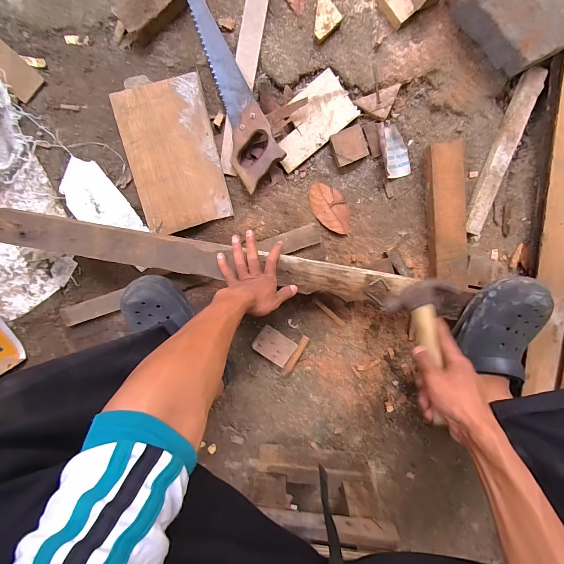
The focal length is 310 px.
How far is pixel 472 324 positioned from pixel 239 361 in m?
0.455

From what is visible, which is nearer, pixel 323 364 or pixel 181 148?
pixel 181 148

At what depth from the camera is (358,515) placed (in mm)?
547

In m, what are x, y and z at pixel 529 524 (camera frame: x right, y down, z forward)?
(0.229, 0.225, 0.283)

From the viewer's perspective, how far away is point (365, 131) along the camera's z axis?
59.3 centimetres

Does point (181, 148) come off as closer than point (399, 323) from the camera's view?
Yes

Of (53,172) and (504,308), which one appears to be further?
(53,172)

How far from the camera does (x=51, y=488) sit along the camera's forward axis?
0.644 feet

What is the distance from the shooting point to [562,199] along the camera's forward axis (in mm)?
559

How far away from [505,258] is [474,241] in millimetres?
74

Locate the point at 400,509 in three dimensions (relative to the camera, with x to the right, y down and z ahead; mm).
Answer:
(272, 522, 700)

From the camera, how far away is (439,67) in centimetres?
56.5

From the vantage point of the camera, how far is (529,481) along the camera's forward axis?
0.298m

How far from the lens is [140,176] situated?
23.20 inches

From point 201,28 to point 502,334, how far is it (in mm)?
740

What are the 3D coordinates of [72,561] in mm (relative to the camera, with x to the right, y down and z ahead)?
(-107, 142, 156)

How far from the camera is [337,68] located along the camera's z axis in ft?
1.857

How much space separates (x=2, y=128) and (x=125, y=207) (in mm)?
246

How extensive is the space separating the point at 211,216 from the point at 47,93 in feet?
1.240

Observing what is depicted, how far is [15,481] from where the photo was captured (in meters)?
0.181

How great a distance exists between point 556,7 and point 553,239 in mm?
371
